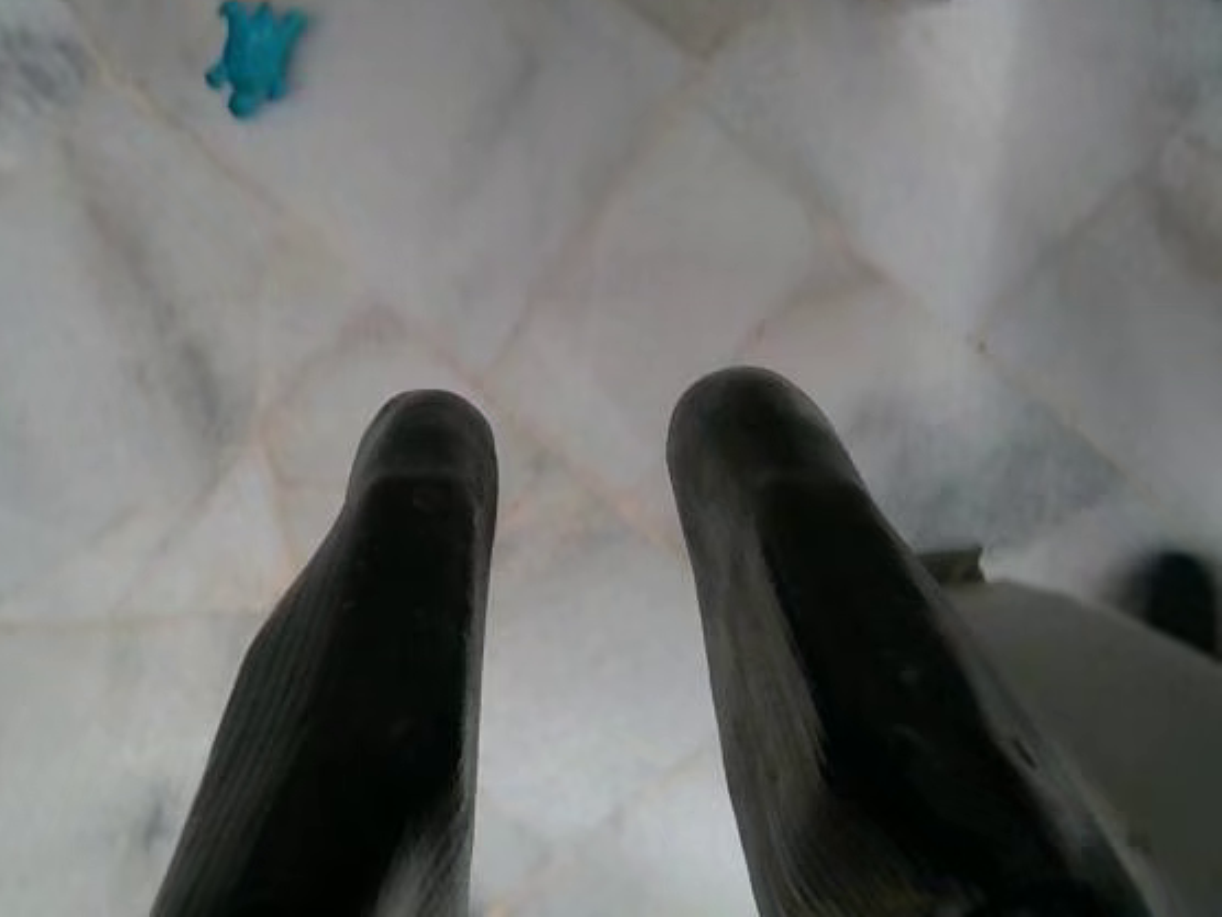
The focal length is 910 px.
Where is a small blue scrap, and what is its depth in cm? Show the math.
Location: (262, 36)
Endpoints: (241, 118), (267, 3)
Apparent size = sqrt((267 - 241)^2 + (118 - 3)^2) = 118 px
True size: about 9.0 cm
Depth = focal length * true size / apparent size = 910 * 9.0 / 118 = 69.4 cm
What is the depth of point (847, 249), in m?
0.63
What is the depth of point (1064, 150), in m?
0.61
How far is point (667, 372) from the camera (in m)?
0.65
